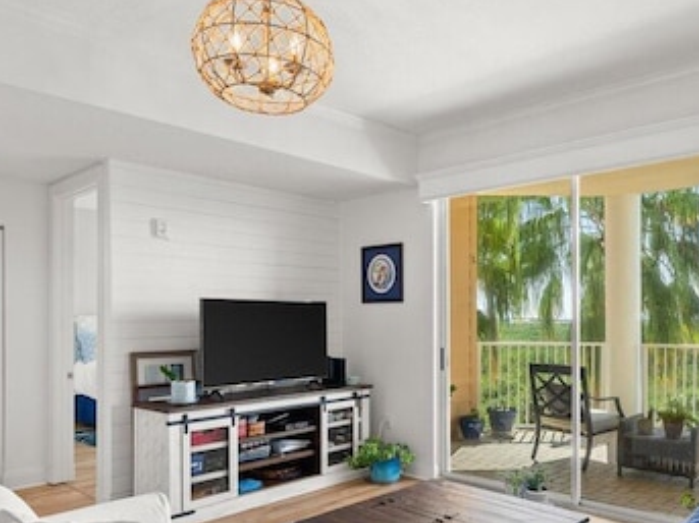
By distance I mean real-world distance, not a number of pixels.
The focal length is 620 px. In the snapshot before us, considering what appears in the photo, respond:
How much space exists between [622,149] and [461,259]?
1.55m

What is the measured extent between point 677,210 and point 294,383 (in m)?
3.14

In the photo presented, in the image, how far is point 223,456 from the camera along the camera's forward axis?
4129mm

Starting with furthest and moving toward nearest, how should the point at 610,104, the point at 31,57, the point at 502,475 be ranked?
the point at 502,475, the point at 610,104, the point at 31,57

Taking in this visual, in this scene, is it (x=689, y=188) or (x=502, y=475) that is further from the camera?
(x=502, y=475)

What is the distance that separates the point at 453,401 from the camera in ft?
15.7

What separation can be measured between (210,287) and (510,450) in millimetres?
2526

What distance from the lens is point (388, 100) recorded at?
415 centimetres

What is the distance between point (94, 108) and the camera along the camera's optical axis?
3.35 meters

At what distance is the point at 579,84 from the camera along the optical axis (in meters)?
3.74

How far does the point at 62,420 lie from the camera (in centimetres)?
503

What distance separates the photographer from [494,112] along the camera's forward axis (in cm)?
430

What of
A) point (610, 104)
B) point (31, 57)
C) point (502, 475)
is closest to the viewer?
point (31, 57)

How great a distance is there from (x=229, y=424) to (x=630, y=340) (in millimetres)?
2647

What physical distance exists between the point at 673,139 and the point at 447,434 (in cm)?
270

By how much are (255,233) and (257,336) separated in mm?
896

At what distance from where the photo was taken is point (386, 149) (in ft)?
15.4

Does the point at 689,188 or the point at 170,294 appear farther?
the point at 170,294

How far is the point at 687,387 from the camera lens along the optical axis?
3451 mm

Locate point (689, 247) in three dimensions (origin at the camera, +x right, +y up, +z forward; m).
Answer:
(2.01, 0.09, 3.45)

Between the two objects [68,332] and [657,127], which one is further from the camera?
[68,332]

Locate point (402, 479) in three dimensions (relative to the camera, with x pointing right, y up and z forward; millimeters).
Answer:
(430, -1728, 4785)

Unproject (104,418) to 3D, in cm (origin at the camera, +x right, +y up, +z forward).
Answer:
(-153, -101, 413)
